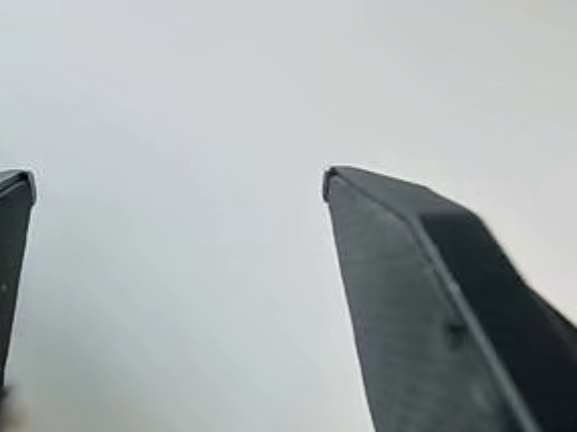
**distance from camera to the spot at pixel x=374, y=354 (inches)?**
Around 3.5 in

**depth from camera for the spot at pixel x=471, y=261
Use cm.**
Around 7.1 cm

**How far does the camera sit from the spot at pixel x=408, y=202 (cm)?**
Around 8.3 cm

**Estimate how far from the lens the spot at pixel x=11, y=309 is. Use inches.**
Around 3.6 in

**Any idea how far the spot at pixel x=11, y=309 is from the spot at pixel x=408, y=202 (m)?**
Around 0.061 m

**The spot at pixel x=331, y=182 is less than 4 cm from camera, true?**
No

